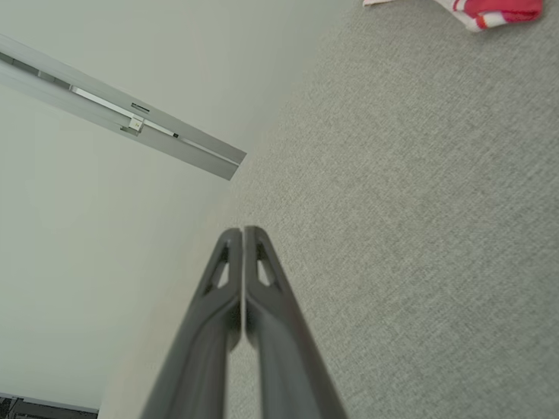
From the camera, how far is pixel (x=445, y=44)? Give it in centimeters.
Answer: About 23.1 centimeters.
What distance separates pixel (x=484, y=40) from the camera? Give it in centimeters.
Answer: Looks like 20.7 centimeters.
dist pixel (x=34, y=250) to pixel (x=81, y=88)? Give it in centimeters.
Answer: Looks like 41.7 centimeters.
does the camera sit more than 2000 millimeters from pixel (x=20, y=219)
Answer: No
